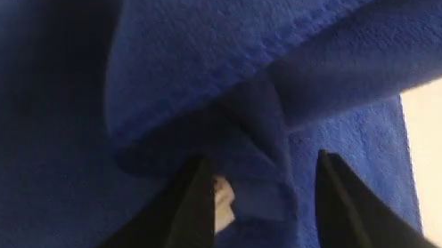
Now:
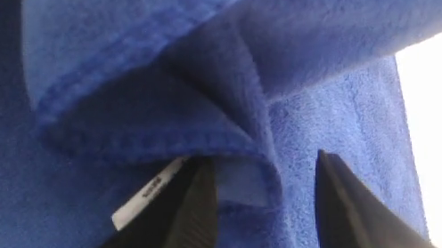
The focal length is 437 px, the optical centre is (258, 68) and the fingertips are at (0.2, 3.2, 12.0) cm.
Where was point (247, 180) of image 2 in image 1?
[267, 197]
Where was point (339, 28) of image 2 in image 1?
[350, 75]
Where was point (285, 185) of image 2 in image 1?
[298, 204]
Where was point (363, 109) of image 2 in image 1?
[368, 138]
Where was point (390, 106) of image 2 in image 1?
[393, 135]
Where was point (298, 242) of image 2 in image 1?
out of view
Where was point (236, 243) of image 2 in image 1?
out of view
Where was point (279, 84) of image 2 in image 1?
[298, 118]
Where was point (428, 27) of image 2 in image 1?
[425, 75]
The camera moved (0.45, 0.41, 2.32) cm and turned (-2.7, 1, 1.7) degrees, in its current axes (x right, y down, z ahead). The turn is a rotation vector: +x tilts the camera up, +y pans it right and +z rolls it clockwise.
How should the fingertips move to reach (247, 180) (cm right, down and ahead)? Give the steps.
In image 1: (267, 197)
Lens distortion: small
With the camera's turn undone = (267, 197) rotated by (2.7, -1, -1.7) degrees = (263, 175)
Shift in x = 263 - 247 = 16 px
Pixels from centre = 263 - 258 = 5 px
Depth = (focal length × move right - pixels from centre × move ahead) / shift = (437 × 0.45 - 5 × 2.32) / 16 = (196.65 - 11.6) / 16 = 185.05 / 16 = 11.6 cm
Right of the camera = (x - centre x) × depth / focal length = (247 - 258) × 11.6 / 437 = -0.3 cm
Down from the camera = (y - centre y) × depth / focal length = (180 - 68) × 11.6 / 437 = 3.0 cm
Offset = (right, down, depth) - fingertips = (-0.3, 3.0, 11.6) - (0.2, 3.2, 12.0) = (-0.5, -0.2, -0.4) cm
If I closed now, would that point be between the fingertips? yes
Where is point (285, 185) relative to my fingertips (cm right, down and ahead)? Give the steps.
In image 1: (298, 204)
Lens distortion: small
With the camera's turn undone = (298, 204) rotated by (2.7, -1, -1.7) degrees = (293, 180)
Shift in x = 293 - 285 = 8 px, too small to triangulate
Depth by eye ≈ 14.5 cm
Right of the camera = (x - centre x) × depth / focal length = (285 - 258) × 14.5 / 437 = 0.9 cm
Down from the camera = (y - centre y) × depth / focal length = (185 - 68) × 14.5 / 437 = 3.9 cm
Offset = (right, down, depth) - fingertips = (0.9, 3.9, 14.5) - (0.2, 3.2, 12.0) = (0.7, 0.7, 2.5) cm
If I closed now, would that point be between the fingertips? no
